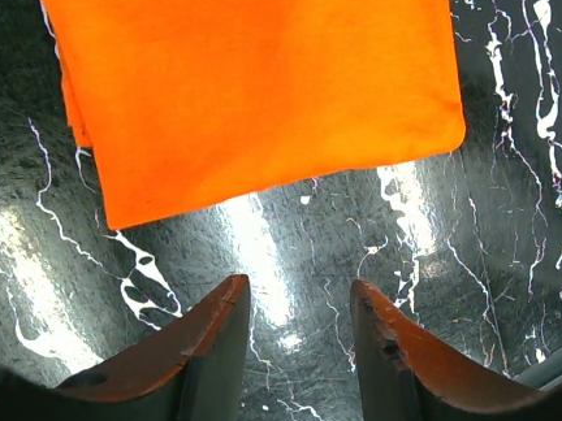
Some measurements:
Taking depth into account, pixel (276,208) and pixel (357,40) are 0.10 m apart.
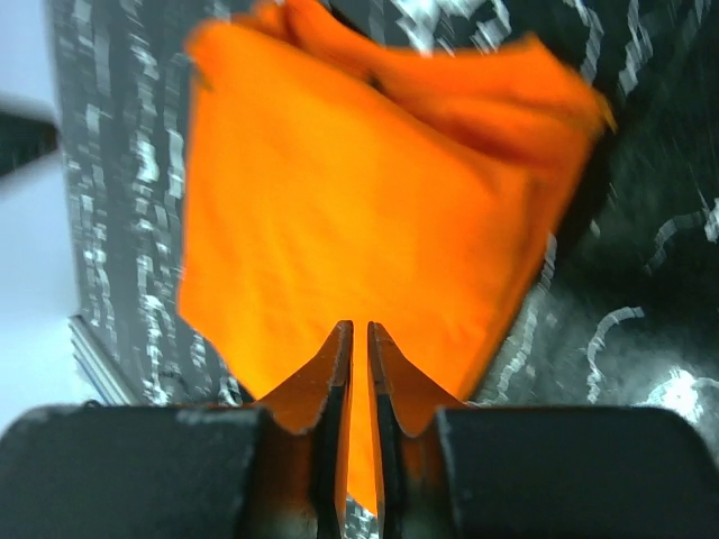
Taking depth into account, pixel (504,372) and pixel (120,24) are 0.40 m apart.
